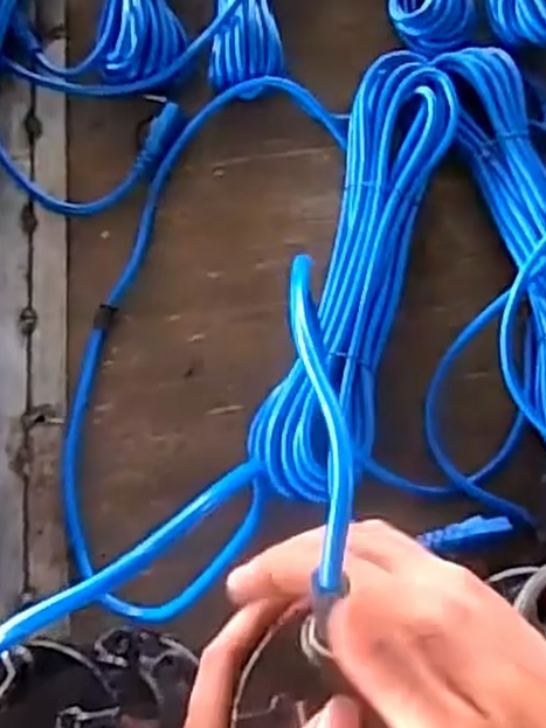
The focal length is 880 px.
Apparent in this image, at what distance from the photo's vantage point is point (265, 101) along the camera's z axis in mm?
734

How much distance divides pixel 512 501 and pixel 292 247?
25.5cm

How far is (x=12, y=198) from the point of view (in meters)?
0.720

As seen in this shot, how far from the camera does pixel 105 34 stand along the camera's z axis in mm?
735

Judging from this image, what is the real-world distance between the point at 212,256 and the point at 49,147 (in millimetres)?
178

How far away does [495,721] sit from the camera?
0.289 metres

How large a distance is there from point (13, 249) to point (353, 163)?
27.9 centimetres

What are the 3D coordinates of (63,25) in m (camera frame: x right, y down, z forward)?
(-0.193, -0.311, 0.790)

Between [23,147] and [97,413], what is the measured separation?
249mm

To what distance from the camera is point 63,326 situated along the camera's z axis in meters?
0.679

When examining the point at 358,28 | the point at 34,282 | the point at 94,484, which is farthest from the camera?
the point at 358,28

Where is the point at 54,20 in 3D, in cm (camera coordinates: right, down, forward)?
(-20.5, -32.2, 80.6)

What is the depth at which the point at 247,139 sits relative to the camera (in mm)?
725

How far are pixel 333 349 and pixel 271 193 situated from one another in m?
0.172

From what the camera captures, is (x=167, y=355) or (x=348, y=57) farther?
(x=348, y=57)

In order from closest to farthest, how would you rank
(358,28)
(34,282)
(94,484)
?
(94,484), (34,282), (358,28)

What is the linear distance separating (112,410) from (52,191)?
200 millimetres

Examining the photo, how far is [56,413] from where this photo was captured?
0.655 meters

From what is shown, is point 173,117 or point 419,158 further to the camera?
point 173,117

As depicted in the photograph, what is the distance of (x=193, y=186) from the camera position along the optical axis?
28.09 inches

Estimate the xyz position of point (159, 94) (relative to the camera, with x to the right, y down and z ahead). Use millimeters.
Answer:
(-100, -236, 755)

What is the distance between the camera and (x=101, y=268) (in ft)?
2.266

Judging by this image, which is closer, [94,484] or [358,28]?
[94,484]
